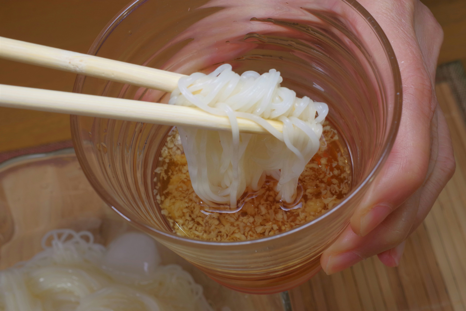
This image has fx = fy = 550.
**Pixel (x=69, y=254) or the noodle bundle at pixel (x=247, y=150): which one is nearer the camera? Return JSON.**
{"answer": "noodle bundle at pixel (x=247, y=150)"}

**What depth does the camera see pixel (x=463, y=208) at in metres? Return JSON.**
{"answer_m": 0.189}

**Using depth, how far is pixel (x=418, y=266) from the noodle bundle at pixel (x=247, y=150) in metres? Return JSON.**
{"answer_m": 0.078}

**Between pixel (x=418, y=266) and pixel (x=272, y=205), which is nearer the lens? Return JSON.**
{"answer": "pixel (x=272, y=205)"}

**Measure how far pixel (x=272, y=205) and pixel (x=69, y=254) are from each other. [metres] Return JSON.**
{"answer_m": 0.077}

